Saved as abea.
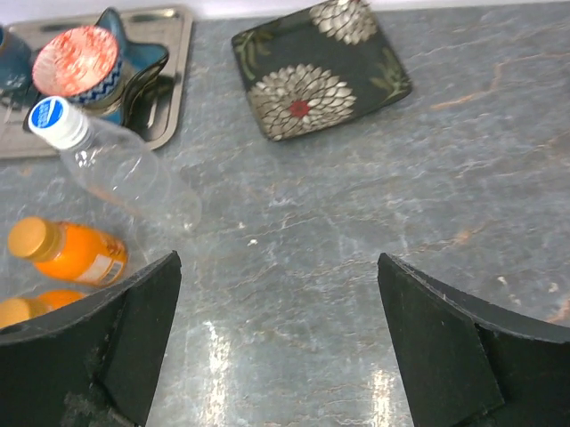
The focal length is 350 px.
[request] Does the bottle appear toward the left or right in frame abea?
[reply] Left
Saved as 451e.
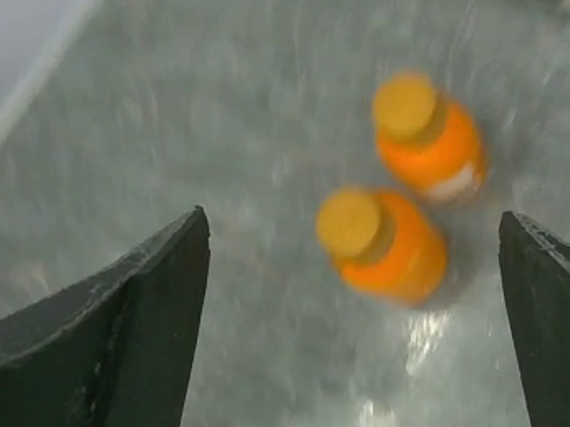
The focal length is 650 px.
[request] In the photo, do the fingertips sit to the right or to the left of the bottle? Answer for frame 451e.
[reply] Left
